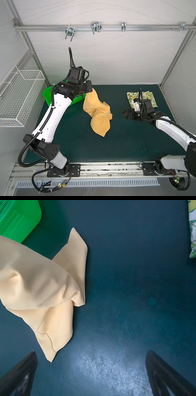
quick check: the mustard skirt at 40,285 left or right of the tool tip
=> left
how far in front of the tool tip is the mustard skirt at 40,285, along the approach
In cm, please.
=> about 9.8cm
